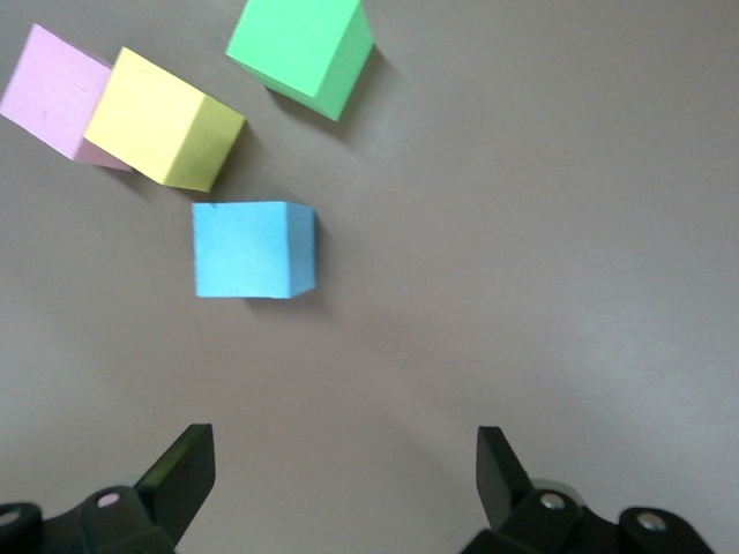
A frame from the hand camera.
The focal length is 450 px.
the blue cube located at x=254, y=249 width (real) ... 58 millimetres
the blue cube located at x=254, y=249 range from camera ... 273 millimetres
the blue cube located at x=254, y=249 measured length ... 84 millimetres
